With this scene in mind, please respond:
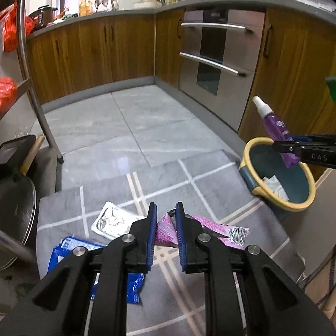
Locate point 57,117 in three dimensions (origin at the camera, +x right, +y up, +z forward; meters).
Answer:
(-0.902, 0.421, 1.028)

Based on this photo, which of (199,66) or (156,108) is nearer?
(199,66)

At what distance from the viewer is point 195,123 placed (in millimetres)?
963

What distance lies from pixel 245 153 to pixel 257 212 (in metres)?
0.160

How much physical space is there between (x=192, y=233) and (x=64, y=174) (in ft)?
2.486

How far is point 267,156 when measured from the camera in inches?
18.53

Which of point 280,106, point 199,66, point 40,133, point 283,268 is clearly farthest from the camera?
point 40,133

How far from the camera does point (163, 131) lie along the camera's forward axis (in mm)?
881

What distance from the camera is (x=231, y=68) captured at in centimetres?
58.6

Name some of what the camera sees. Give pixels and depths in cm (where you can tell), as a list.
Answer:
- metal rack (35,103): 43.2 cm
- silver foil tray (112,223): 27.3 cm
- blue wipes pack (68,248)
- pan lid (11,214)
- oven (213,64): 61.9 cm
- bottle (275,130): 20.0 cm

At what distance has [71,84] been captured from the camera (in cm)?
104.7

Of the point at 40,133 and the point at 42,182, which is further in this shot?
the point at 40,133

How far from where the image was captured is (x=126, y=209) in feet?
0.995

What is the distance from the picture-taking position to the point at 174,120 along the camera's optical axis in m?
0.975

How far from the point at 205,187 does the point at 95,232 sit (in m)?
0.248

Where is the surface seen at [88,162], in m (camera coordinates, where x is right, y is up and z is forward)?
(-0.383, 0.029, 0.701)

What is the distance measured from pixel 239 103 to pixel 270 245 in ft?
2.000

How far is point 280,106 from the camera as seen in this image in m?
0.449
